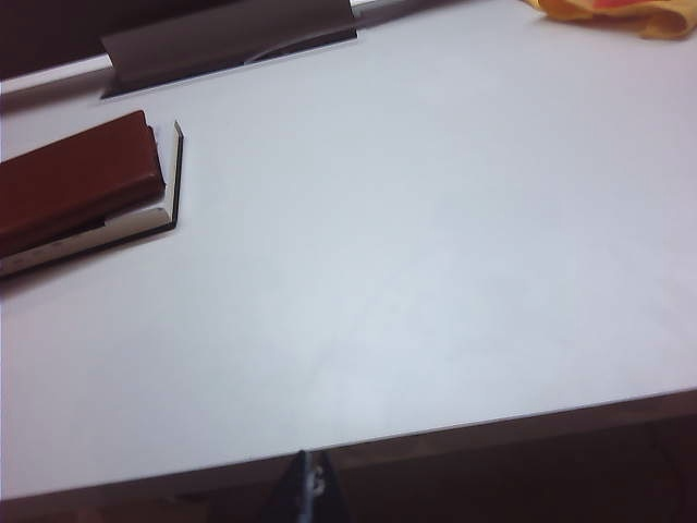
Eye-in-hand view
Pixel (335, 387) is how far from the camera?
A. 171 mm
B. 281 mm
B
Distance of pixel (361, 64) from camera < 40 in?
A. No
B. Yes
B
